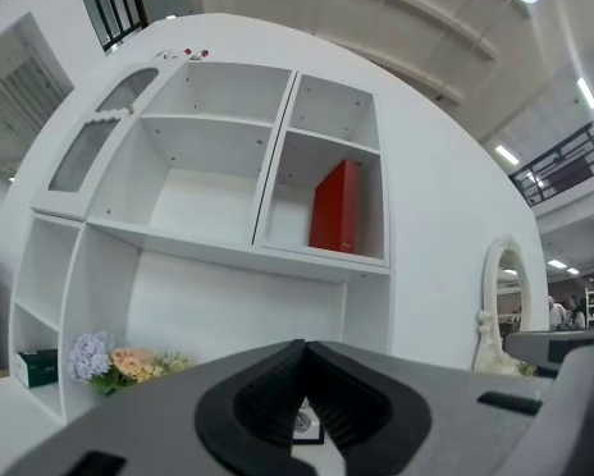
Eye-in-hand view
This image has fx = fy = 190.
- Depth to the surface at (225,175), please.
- I'd say 67.4 cm.
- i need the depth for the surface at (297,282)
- Roughly 58.7 cm from the viewpoint.
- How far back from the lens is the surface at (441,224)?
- Around 76.9 cm.
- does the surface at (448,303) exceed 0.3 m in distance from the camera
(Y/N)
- Y
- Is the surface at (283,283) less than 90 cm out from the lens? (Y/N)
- Y
